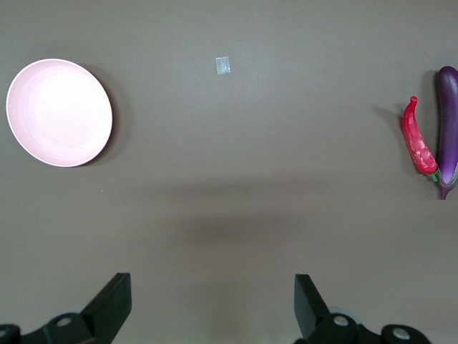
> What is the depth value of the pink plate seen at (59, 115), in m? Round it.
0.53 metres
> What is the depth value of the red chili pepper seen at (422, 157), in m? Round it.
0.52 metres
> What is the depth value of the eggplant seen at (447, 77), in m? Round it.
0.48 metres
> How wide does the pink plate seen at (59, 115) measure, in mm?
189 millimetres
